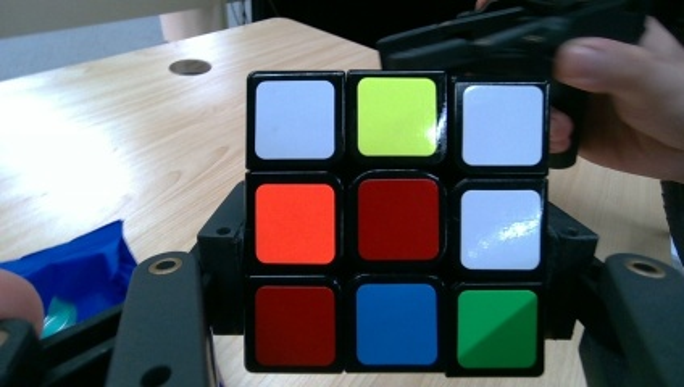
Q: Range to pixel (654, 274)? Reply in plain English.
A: I'd say 6.4 cm.
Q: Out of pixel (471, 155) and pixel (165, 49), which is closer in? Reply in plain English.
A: Pixel (471, 155) sits closer.
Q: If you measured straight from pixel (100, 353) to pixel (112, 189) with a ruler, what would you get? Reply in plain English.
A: 24.0 cm
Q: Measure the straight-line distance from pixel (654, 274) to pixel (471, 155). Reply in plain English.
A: Around 3.9 cm.
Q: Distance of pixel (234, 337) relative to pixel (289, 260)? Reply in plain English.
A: Somewhere around 13.9 cm.
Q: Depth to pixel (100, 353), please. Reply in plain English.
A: About 6.2 cm.
